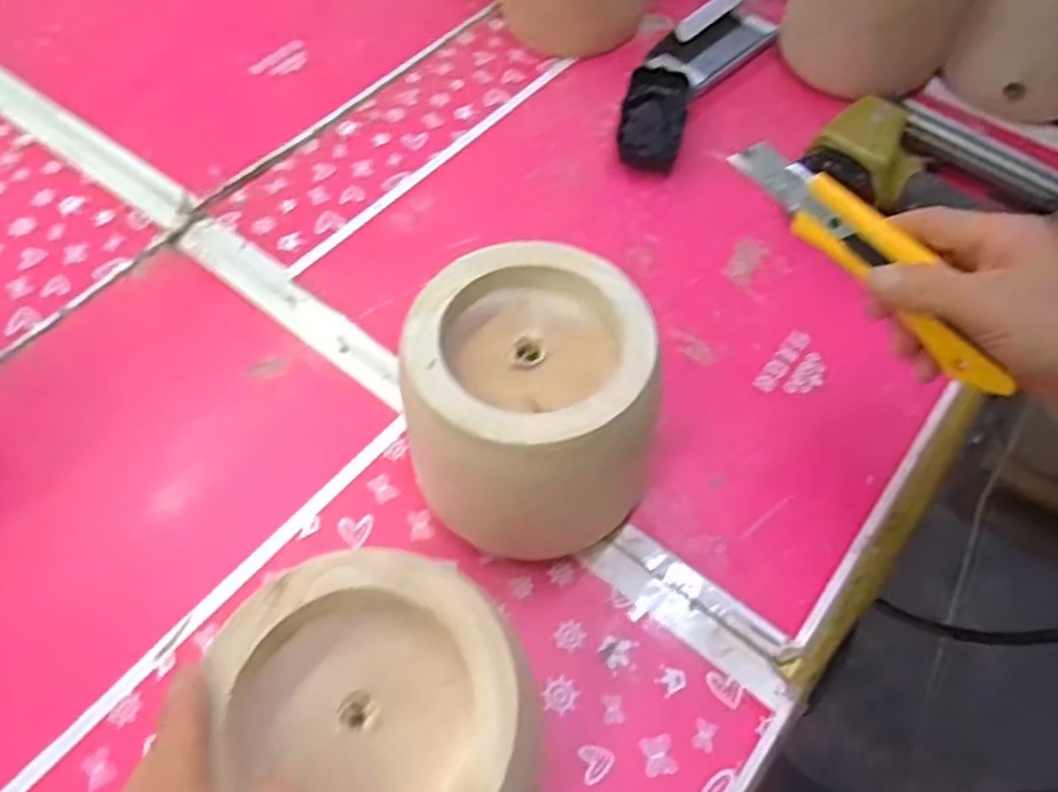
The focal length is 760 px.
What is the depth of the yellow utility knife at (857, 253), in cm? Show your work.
Edges: (757, 143), (1017, 389)
Physical span across the line of sight ~ 17.7 cm
Span in pixels = sqrt((1017 - 757)**2 + (389 - 143)**2) = 358 px
Depth = focal length * physical span / span in pixels = 760 * 17.7 / 358 = 37.6 cm
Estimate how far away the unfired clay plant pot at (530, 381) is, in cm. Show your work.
Edges: (530, 240), (530, 561)
Physical span across the line of sight ~ 17.1 cm
Span in pixels = 561 - 240 = 321 px
Depth = focal length * physical span / span in pixels = 760 * 17.1 / 321 = 40.5 cm
